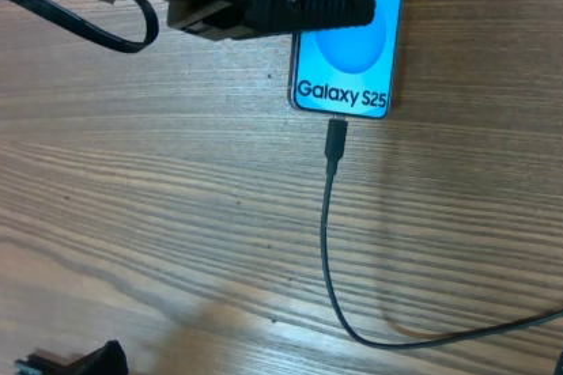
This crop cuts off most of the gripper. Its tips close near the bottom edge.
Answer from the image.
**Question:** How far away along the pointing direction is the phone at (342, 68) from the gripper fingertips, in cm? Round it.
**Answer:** 20 cm

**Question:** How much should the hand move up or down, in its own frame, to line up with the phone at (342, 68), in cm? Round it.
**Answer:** up 4 cm

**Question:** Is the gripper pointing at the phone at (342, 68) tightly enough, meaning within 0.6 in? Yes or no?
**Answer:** no

